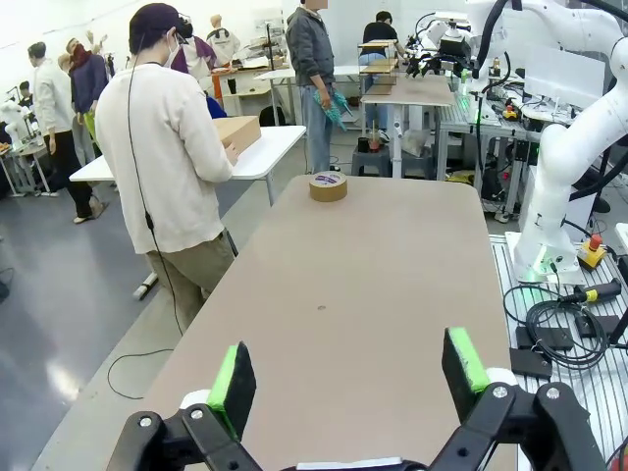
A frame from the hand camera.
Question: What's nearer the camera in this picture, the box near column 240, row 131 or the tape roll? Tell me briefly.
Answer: Looks like the tape roll.

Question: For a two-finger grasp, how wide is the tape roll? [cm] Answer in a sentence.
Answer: My estimate is 10 cm.

